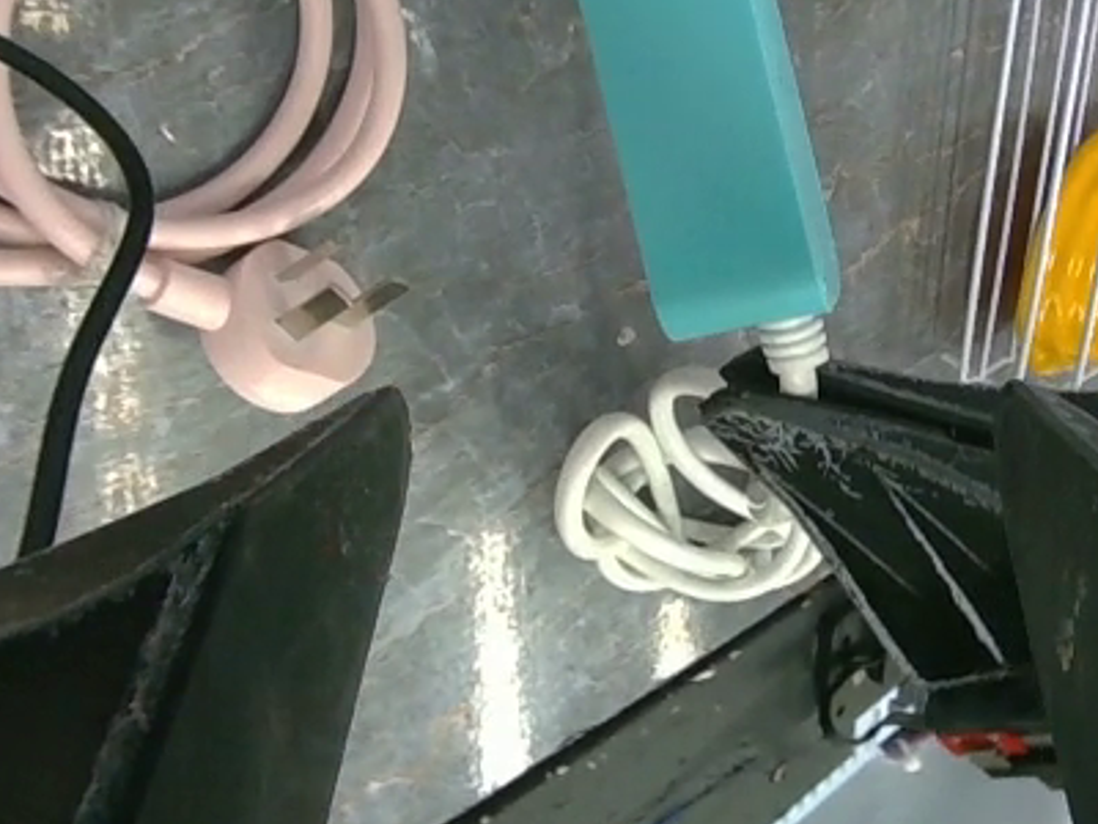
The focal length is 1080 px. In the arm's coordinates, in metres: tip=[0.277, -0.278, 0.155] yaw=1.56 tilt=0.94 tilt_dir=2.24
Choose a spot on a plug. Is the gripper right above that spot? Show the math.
Plug: at (295, 339)
Where the gripper would land: (276, 211)
Gap right in the picture ≈ -0.004 m
Gap up in the picture ≈ -0.026 m
Picture right, in the arm's axes = (cos(yaw), sin(yaw)) = (cos(1.56), sin(1.56)) = (0.011, 1.000)
Picture up, in the arm's axes = (-sin(yaw), cos(yaw)) = (-1.000, 0.011)
Move = gap right * picture right + gap up * picture up = -0.004 * (0.011, 1.000) + (-0.026) * (-1.000, 0.011) = (0.026, -0.004) m
Goal = tip + move = (0.277, -0.278) + (0.026, -0.004) = (0.303, -0.282) m
Distance to move = sqrt(0.026^2 + (-0.004)^2) = 0.026 m
Lined up (within 0.02 m)? 0.026 >= 0.02, so no
